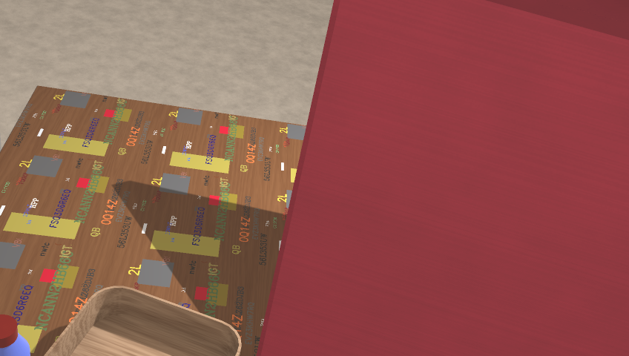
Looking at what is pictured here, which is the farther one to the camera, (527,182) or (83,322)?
(83,322)

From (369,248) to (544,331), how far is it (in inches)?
3.49

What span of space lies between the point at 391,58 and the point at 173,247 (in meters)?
0.752

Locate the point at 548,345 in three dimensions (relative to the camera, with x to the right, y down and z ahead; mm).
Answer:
(108, 78, 339)

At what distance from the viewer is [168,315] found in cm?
84.9

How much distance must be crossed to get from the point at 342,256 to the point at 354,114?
7.6 centimetres

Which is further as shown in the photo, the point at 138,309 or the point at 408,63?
the point at 138,309

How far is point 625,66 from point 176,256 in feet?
2.572

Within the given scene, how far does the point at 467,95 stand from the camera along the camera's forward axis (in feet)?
0.919

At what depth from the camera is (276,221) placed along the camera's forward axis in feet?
3.506

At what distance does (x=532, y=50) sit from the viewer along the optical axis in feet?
0.867

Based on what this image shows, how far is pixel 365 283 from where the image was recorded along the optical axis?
1.132ft

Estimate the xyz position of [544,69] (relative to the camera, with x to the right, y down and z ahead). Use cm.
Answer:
(8.4, -4.0, 26.7)

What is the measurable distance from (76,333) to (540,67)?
67.5cm

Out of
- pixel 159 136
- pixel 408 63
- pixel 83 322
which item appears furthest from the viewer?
pixel 159 136

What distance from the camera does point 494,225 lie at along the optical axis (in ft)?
1.016

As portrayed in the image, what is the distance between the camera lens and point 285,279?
35.6 centimetres

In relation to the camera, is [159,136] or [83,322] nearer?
[83,322]

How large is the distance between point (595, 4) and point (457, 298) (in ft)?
0.461

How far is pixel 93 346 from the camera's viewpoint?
0.828 meters

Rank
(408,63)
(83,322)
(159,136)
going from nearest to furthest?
(408,63), (83,322), (159,136)

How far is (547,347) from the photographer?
33.9 centimetres

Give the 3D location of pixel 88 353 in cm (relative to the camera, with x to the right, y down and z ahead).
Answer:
(-25.2, 19.6, 82.0)
